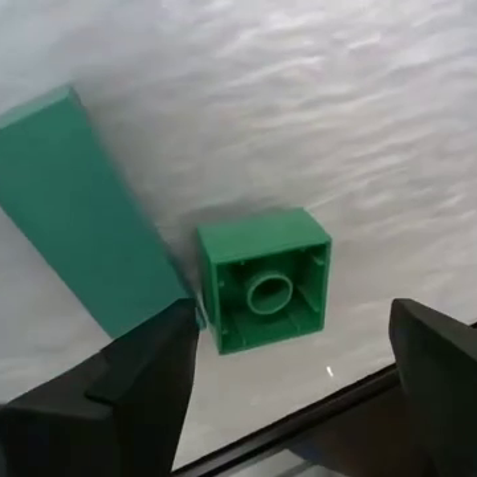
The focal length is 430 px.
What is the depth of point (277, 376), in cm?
18.9
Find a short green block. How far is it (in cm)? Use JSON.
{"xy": [264, 252], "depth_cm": 11.7}
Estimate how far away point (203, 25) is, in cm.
10.6
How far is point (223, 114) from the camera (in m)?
0.120
